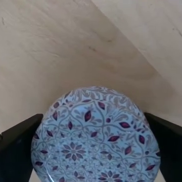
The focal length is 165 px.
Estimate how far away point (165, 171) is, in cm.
8.3
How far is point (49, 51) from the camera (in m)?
0.101
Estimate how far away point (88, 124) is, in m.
0.072
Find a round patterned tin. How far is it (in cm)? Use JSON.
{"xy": [95, 136], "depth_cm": 7.4}
